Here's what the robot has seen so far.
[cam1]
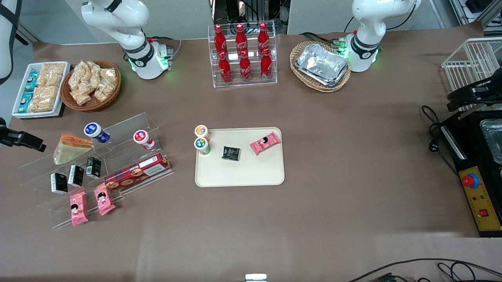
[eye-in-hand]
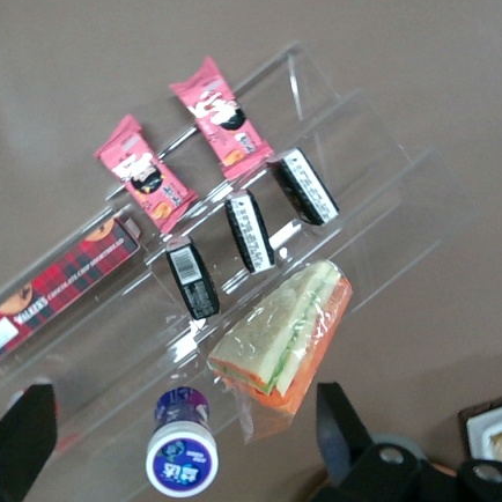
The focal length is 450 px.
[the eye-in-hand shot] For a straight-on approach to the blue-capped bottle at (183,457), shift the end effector 0.017m left and 0.139m down.
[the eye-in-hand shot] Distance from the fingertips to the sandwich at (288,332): 0.197m.
